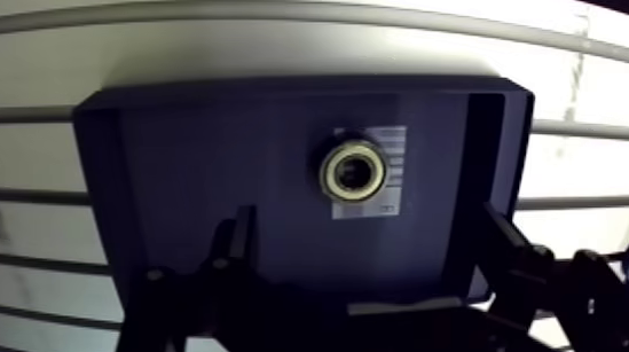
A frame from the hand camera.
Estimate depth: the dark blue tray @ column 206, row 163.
21.3 centimeters
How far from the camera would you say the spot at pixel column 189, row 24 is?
18.6 centimeters
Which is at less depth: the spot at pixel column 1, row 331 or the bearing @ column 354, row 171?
the bearing @ column 354, row 171
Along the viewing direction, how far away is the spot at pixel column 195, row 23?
18.6 centimeters
